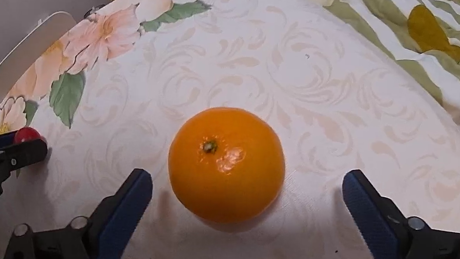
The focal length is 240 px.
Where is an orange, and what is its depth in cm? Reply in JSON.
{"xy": [225, 157], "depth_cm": 9.7}
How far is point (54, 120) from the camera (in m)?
0.165
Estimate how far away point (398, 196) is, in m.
0.124
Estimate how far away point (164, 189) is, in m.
0.136
